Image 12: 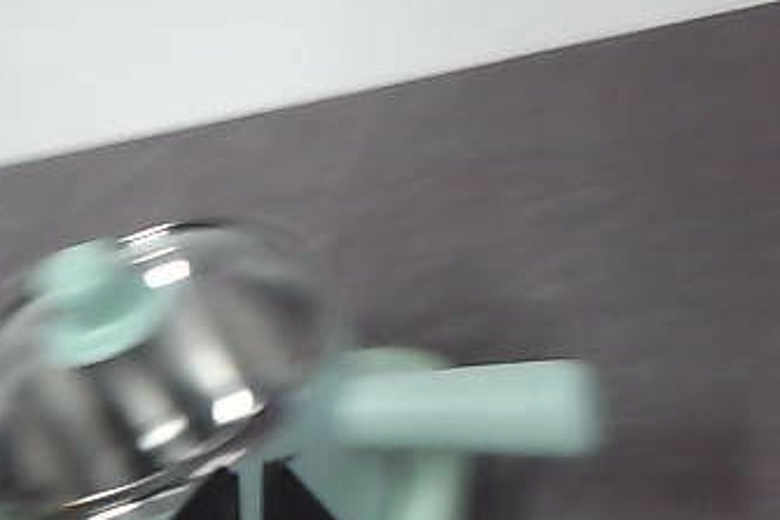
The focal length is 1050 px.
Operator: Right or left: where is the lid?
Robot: left
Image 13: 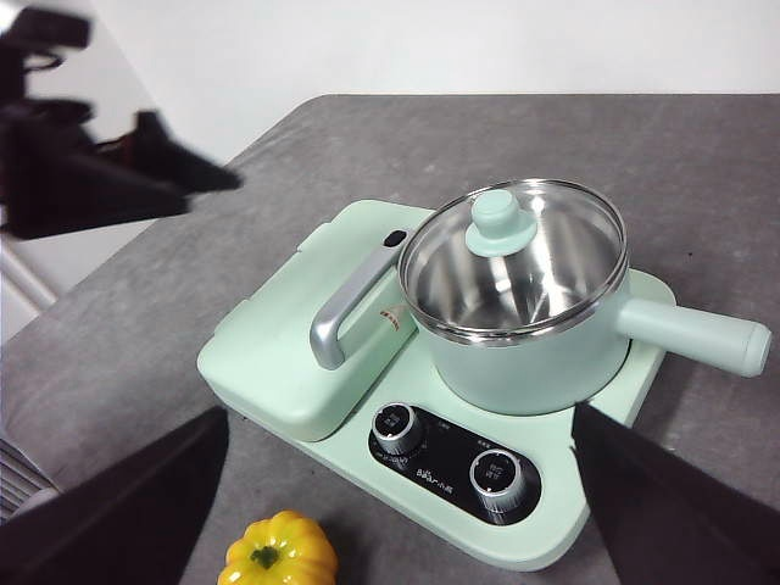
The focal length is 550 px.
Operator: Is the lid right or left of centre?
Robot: right
